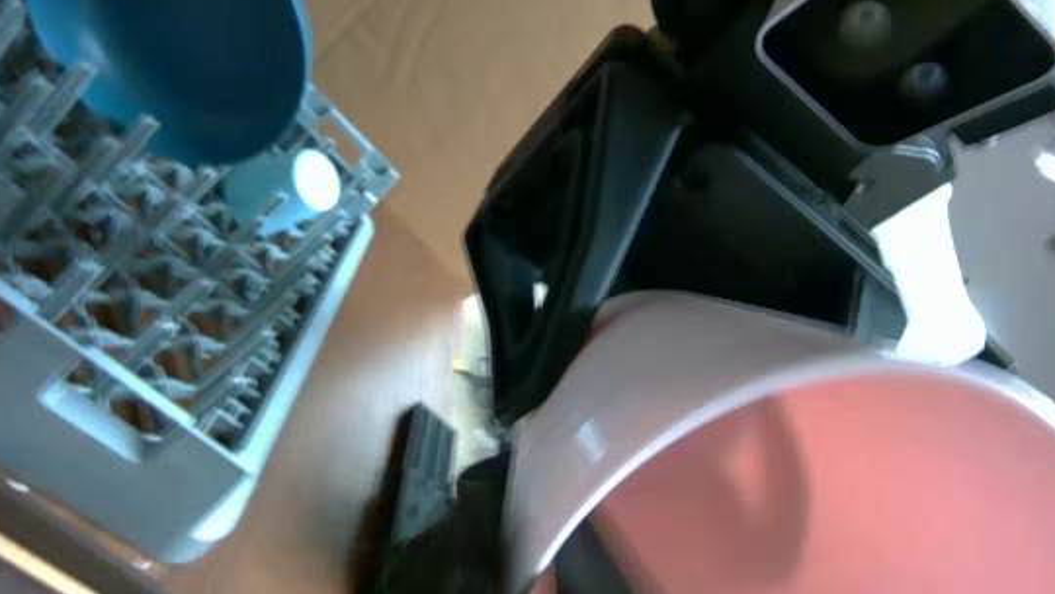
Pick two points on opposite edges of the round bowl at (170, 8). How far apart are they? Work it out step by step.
Real span ≈ 18.7 cm
Opposite edges: (47, 50), (309, 50)
Apparent span = 309 - 47 = 262 px
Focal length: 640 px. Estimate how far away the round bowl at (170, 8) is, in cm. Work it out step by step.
Distance from the camera = focal length · real span / apparent span = 640 · 18.7 / 262 = 45.7 cm
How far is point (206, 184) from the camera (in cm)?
54.9
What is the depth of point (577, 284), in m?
0.119
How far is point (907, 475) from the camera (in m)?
0.113
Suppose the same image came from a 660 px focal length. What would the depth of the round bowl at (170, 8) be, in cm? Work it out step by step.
Distance from the camera = focal length · real span / apparent span = 660 · 18.7 / 262 = 47.1 cm
